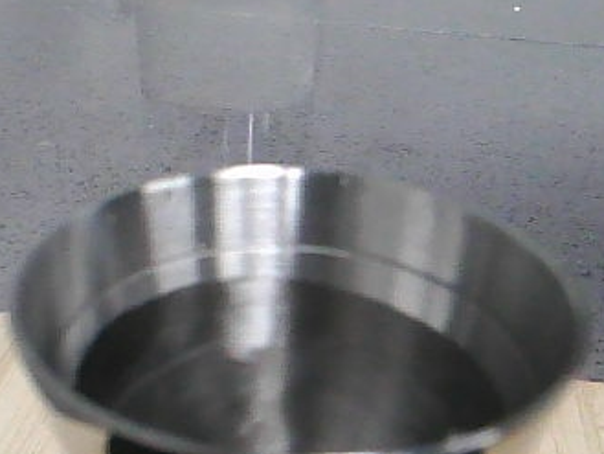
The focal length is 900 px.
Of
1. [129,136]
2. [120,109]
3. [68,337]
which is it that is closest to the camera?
[68,337]

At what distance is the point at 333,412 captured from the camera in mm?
95

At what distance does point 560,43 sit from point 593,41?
3.0 centimetres

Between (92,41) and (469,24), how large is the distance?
0.989ft

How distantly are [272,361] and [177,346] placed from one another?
0.035ft

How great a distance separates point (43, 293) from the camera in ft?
0.264

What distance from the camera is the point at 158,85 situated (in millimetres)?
564

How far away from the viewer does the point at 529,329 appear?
81mm

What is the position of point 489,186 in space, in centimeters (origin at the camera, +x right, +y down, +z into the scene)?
(9.6, -2.1, 46.6)

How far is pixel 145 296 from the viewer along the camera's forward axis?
0.096 metres

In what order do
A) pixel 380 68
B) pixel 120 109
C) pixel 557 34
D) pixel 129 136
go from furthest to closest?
pixel 557 34, pixel 380 68, pixel 120 109, pixel 129 136

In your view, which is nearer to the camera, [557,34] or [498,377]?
[498,377]

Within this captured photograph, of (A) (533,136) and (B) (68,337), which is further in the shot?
(A) (533,136)

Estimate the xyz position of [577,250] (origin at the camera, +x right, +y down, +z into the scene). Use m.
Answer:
(0.124, 0.011, 0.414)

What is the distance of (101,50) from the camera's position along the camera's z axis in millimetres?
617

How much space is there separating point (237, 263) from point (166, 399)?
17 mm

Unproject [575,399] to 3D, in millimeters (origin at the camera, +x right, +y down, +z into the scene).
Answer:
(86, 55, 289)

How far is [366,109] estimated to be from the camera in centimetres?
55.4

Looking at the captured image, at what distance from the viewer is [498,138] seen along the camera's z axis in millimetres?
525

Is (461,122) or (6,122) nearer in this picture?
(6,122)

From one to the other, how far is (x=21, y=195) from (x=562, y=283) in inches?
14.77

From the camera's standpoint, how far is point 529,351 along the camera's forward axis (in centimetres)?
8.1

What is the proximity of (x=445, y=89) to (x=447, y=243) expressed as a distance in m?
0.519
